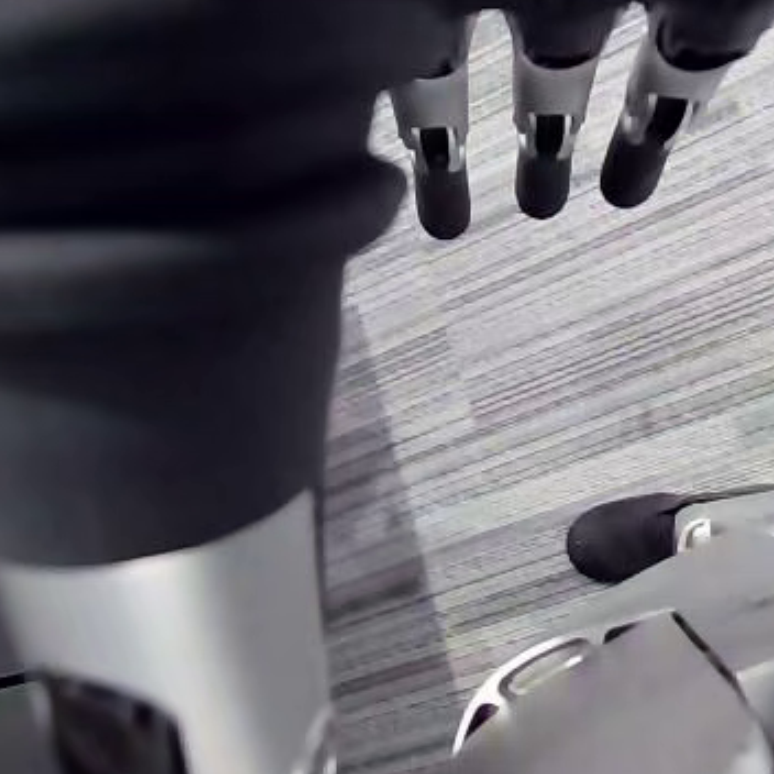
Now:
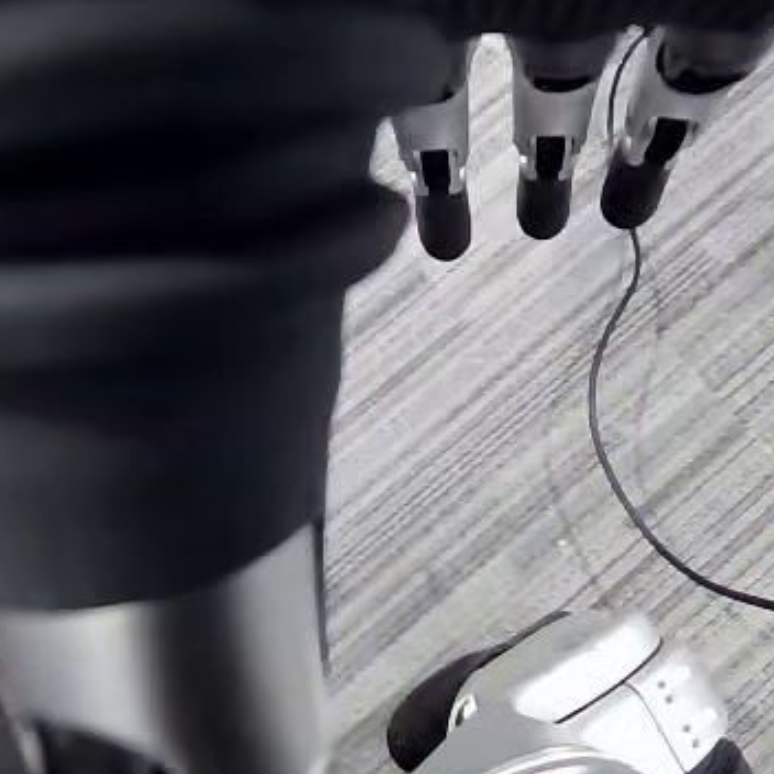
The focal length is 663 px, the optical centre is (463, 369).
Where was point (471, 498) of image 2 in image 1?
[712, 352]
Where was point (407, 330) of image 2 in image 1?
[698, 164]
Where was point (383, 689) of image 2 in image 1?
[573, 493]
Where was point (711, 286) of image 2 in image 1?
out of view
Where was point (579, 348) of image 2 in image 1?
out of view
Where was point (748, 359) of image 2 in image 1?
out of view
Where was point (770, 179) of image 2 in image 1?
out of view
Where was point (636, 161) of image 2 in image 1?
on the gripper
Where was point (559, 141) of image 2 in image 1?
on the gripper
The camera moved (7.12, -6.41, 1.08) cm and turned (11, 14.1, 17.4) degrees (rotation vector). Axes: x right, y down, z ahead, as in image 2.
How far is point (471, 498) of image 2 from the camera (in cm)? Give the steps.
Same point in image 1: (712, 352)
Lens distortion: small
Corrected for the turn = (712, 352) rotated by (-11, -14.1, -17.4) degrees = (544, 430)
Shift in x = 544 - 471 = 73 px
Pixels from centre = 544 - 463 = 81 px
Depth = (focal length · move right - pixels from centre · move ahead) / shift = (663 · 7.12 - 81 · 1.08) / 73 = (4720.56 - 87.48) / 73 = 4633.08 / 73 = 63.5 cm
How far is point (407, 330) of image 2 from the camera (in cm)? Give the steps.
Same point in image 1: (698, 164)
Lens distortion: small
Corrected for the turn = (698, 164) rotated by (-11, -14.1, -17.4) degrees = (475, 270)
Shift in x = 475 - 407 = 68 px
Pixels from centre = 475 - 463 = 12 px
Depth = (focal length · move right - pixels from centre · move ahead) / shift = (663 · 7.12 - 12 · 1.08) / 68 = (4720.56 - 12.96) / 68 = 4707.6 / 68 = 69.2 cm
